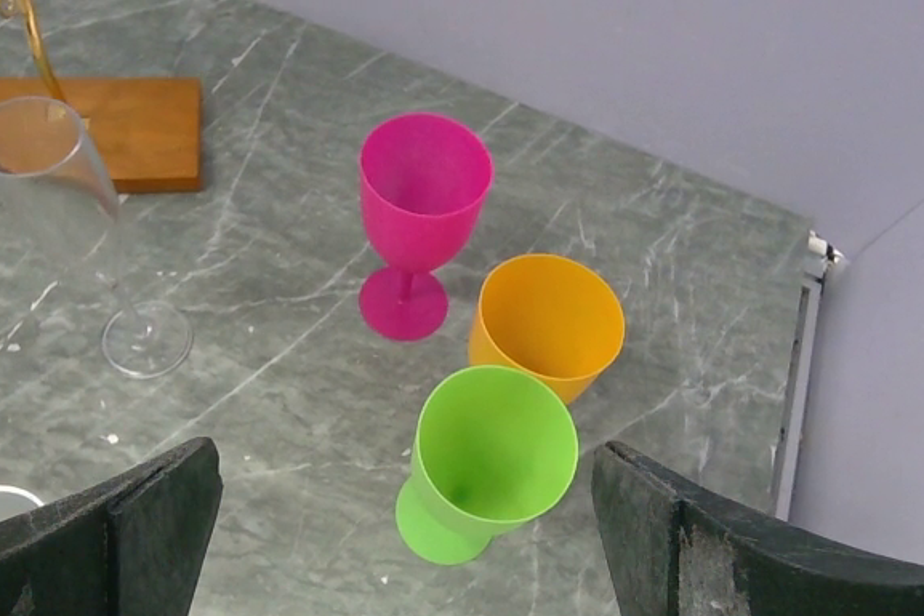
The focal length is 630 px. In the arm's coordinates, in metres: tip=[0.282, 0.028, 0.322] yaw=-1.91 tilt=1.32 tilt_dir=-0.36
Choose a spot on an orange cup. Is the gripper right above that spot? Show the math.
Orange cup: at (548, 316)
Spot straight below the gripper: (374, 594)
Gap right in the picture ≈ 0.099 m
Gap up in the picture ≈ 0.157 m
Picture right, in the arm's axes = (cos(yaw), sin(yaw)) = (cos(-1.91), sin(-1.91)) = (-0.333, -0.943)
Picture up, in the arm's axes = (-sin(yaw), cos(yaw)) = (0.943, -0.333)
Move = gap right · picture right + gap up · picture up = 0.099 · (-0.333, -0.943) + 0.157 · (0.943, -0.333) = (0.115, -0.146) m
Goal = tip + move = (0.282, 0.028) + (0.115, -0.146) = (0.397, -0.118) m
Length of the move = √(0.115² + (-0.146)²) = 0.186 m
Lined up (within 0.02 m)? 0.186 ≥ 0.02, so no
